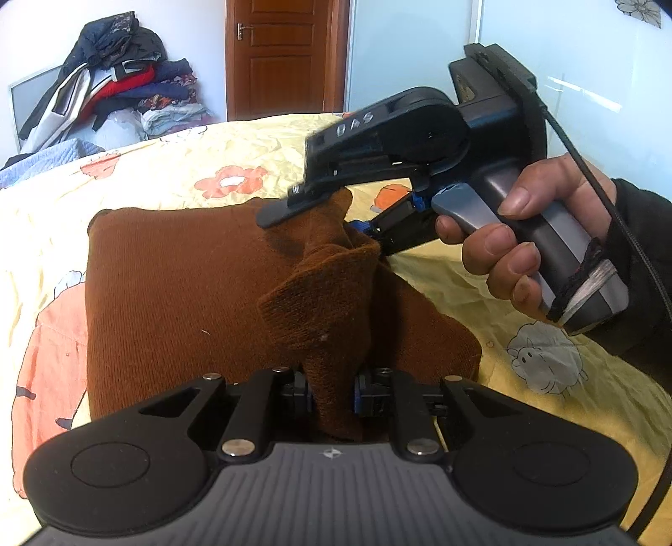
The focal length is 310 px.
- How far do you reckon the wrinkled pale yellow quilt at pixel 177,156 is from the spot at pixel 311,60 in cm?
- 232.6 cm
- distance camera the wrinkled pale yellow quilt at pixel 177,156
In cm, please.
- 47.7 cm
- What's the as-the-crow-flies distance from the spot at pixel 93,177 to the spot at pixel 484,234 in cm?
- 59.9 cm
- Which is nearer in depth, the spot at pixel 219,107 or the spot at pixel 381,201?
- the spot at pixel 381,201
- Who is nearer to the camera, the spot at pixel 288,393 or the spot at pixel 311,60?
- the spot at pixel 288,393
- Which sits closer to the camera, the spot at pixel 484,234 or the spot at pixel 77,275, in this frame?
- the spot at pixel 484,234
- Tell me how far into the scene the spot at pixel 93,177 sits, measured from the camera. In cm, please.
- 42.2 cm
